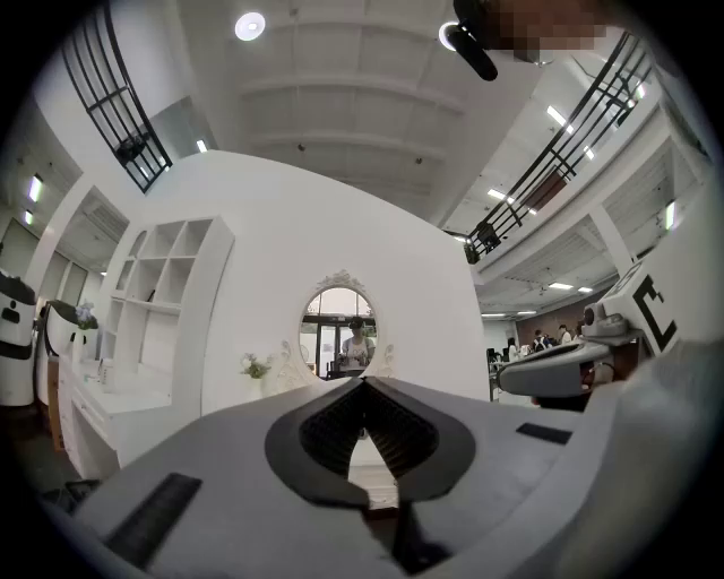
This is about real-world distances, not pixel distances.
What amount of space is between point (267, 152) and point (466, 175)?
205.84 inches

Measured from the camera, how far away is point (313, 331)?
0.96 m

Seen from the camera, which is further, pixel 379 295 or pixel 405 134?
pixel 405 134

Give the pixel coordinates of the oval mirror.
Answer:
(336, 328)

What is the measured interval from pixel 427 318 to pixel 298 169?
190.4 centimetres

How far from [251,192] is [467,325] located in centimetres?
215.6

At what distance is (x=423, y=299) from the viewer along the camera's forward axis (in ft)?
3.61

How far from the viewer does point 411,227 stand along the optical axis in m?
1.35

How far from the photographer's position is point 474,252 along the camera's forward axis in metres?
3.58

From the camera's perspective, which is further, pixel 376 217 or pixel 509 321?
pixel 509 321

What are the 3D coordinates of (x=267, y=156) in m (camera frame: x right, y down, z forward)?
(-2.591, -3.620, 3.557)

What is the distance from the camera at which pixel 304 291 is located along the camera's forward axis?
102.4 cm

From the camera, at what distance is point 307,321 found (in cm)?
96.5

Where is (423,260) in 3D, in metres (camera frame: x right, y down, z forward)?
(0.456, -0.219, 1.230)

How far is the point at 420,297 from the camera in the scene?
1.10 m

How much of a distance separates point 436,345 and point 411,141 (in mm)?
4718

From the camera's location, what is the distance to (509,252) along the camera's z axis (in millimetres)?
2501
